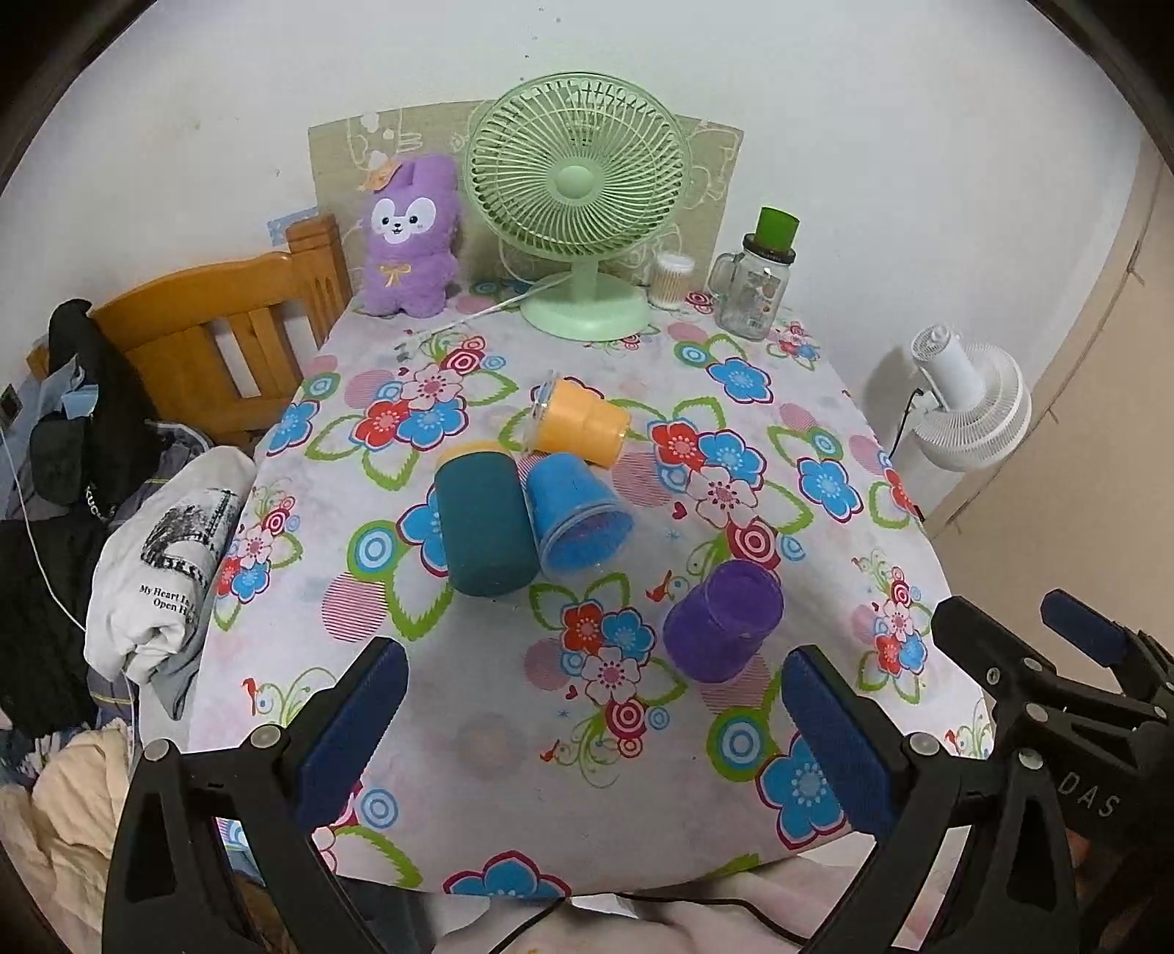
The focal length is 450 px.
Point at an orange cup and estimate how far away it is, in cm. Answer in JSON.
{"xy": [572, 419], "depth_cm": 36.6}
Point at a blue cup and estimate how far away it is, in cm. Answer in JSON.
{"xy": [580, 518], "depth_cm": 28.9}
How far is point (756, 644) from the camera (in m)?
0.26
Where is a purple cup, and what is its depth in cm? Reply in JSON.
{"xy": [727, 614], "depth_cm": 25.2}
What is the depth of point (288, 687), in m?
0.26
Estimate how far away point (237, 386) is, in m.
0.67
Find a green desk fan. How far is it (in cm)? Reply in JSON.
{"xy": [577, 164], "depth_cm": 31.8}
